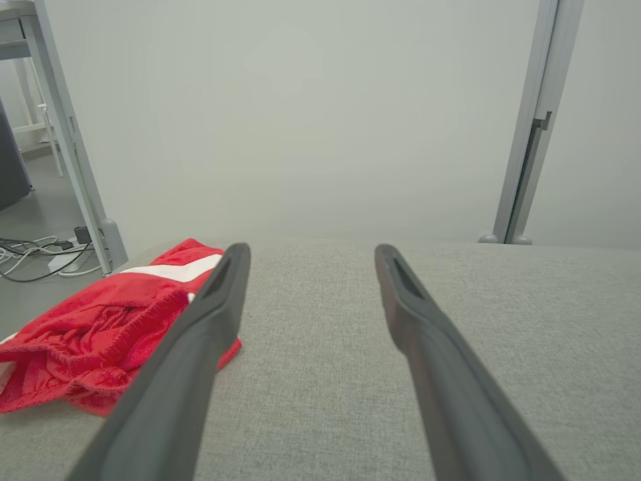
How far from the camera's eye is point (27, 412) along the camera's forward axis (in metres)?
0.238

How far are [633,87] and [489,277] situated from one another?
1.740 ft

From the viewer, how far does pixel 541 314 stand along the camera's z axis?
0.981ft

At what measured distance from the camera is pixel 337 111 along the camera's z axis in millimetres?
659

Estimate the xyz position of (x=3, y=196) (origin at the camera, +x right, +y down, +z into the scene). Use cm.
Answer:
(-164.9, -23.0, 163.6)

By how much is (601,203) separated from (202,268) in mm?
779

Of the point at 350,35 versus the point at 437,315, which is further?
the point at 350,35

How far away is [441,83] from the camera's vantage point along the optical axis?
23.74 inches

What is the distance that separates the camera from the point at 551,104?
591mm

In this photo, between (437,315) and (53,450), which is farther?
(53,450)

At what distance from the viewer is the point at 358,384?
244 mm

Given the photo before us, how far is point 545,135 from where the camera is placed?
61.7 centimetres

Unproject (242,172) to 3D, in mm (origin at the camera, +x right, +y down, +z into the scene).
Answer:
(-180, -158, 758)

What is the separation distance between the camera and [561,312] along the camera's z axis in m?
0.301

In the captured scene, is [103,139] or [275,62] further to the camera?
[103,139]

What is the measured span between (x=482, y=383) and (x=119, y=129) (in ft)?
2.986

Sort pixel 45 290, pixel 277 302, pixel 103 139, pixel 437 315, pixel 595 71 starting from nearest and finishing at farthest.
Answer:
pixel 437 315 → pixel 277 302 → pixel 595 71 → pixel 103 139 → pixel 45 290

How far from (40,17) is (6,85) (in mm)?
2843

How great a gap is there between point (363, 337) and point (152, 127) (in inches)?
28.07

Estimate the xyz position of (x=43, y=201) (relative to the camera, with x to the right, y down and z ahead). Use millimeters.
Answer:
(-1515, -213, 1743)

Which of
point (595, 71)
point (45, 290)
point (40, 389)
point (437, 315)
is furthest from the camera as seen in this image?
point (45, 290)

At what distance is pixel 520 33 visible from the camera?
1.789 ft

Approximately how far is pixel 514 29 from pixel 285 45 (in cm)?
41.5
